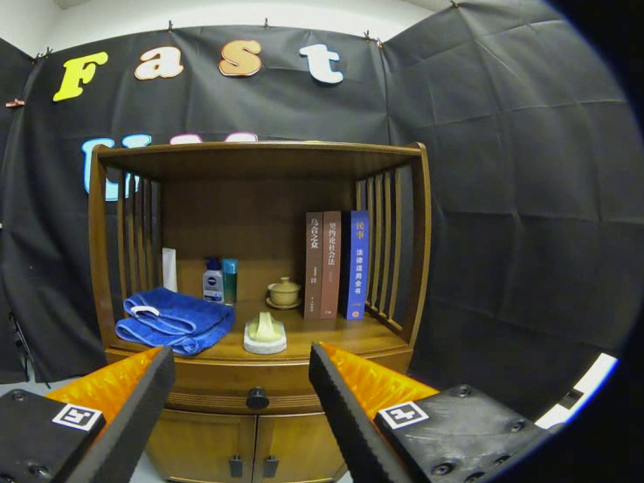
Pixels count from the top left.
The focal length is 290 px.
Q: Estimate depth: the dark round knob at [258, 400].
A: 411 mm
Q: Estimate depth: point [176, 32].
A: 927 mm
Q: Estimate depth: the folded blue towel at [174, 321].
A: 425 mm
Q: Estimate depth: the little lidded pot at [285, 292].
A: 653 mm
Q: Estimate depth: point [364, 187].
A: 754 mm
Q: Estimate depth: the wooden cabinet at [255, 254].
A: 734 mm
